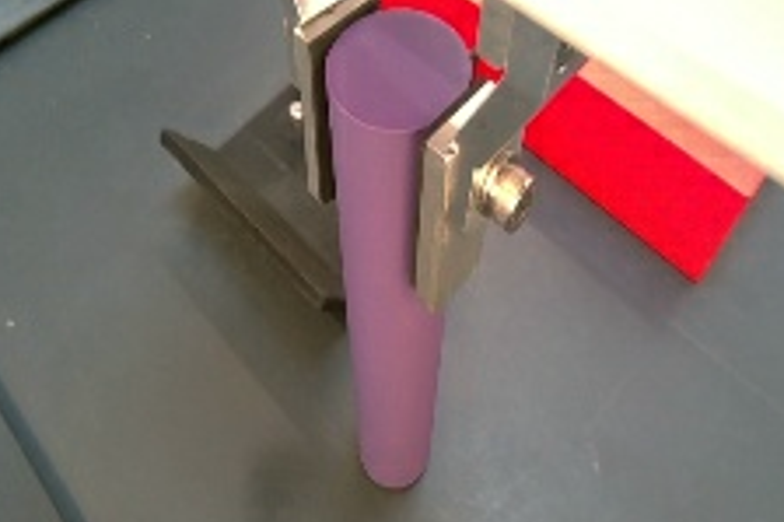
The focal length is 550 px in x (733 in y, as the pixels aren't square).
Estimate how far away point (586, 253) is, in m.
0.29
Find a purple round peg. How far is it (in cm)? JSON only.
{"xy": [390, 75], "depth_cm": 12.2}
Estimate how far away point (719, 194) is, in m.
0.25
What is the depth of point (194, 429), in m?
0.25
